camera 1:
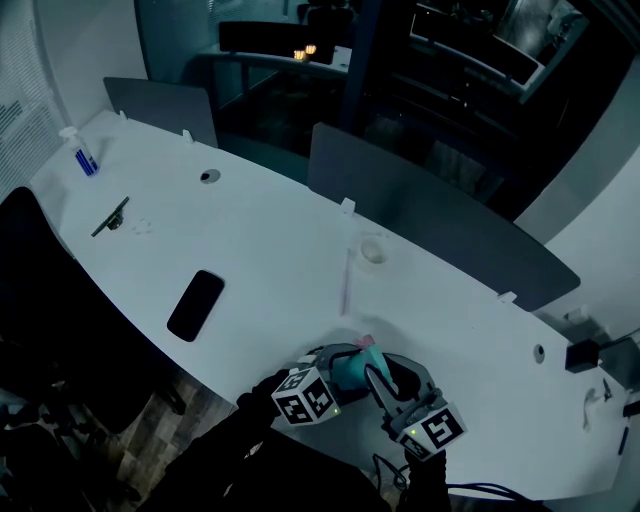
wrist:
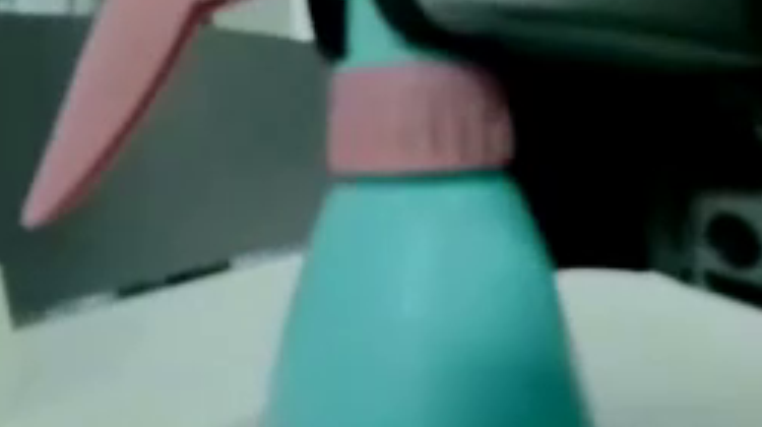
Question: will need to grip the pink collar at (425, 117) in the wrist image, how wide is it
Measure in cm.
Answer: 2.1 centimetres

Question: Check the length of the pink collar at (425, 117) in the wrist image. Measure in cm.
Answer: 3.6 centimetres

